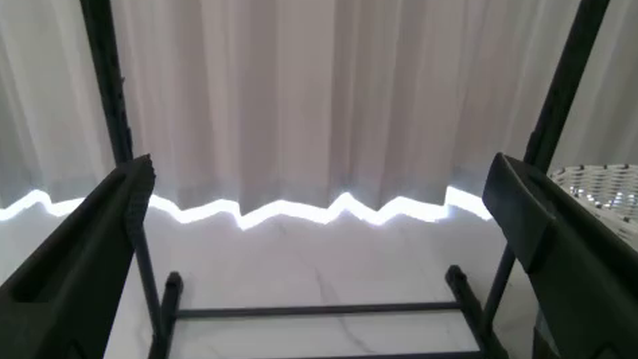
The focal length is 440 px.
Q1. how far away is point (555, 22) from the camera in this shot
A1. About 116.6 centimetres.

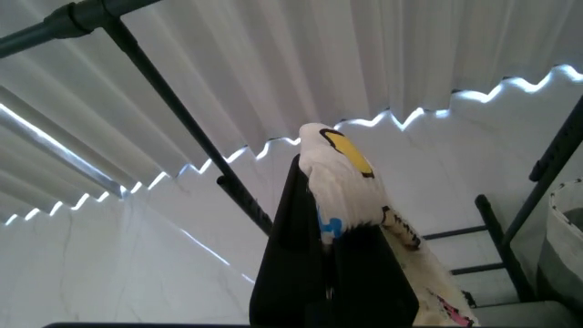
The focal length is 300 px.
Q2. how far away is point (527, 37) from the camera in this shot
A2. About 124.0 centimetres.

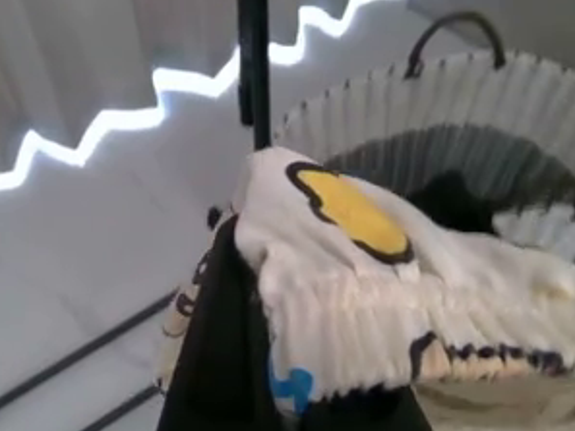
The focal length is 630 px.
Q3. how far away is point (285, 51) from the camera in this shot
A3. About 169.7 centimetres.

